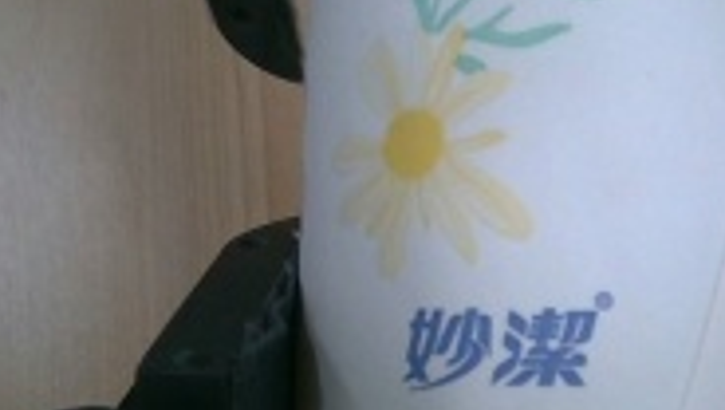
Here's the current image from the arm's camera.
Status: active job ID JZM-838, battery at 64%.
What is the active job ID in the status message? The active job ID is JZM-838.
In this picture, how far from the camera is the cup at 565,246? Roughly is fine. about 3 in
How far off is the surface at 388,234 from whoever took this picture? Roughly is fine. about 3 in
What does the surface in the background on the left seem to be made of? It seems to be made of wood or a wood-grain laminate.
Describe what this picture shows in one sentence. A white, cup-like object printed with a yellow flower and blue Chinese characters stands close to the camera, with dark gripper-like parts to its left and a wood-grain surface behind.
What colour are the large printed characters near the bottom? Dark blue
